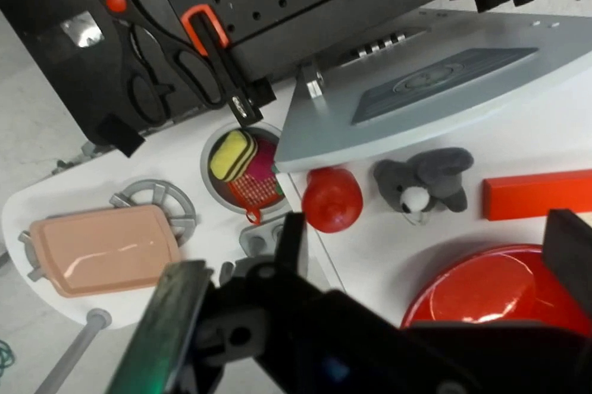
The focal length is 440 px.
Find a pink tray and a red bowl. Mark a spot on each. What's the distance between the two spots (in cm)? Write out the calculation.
Pink tray: at (105, 249), depth ≈ 73.1 cm
Red bowl: at (481, 282), depth ≈ 35.0 cm
Gap in the image plane ≈ 51.5 cm
Depth gap = 73.1 - 35.0 = 38.1 cm
Straight-line distance = √(gap in the image plane² + depth gap²) = √(51.5² + 38.1²) = 64.1 cm
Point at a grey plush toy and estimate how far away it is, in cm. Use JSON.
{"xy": [425, 181], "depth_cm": 27.9}
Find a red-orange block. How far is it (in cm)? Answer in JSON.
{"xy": [549, 194], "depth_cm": 31.2}
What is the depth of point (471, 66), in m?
0.316
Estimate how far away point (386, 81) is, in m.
0.386
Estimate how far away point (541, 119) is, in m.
0.306
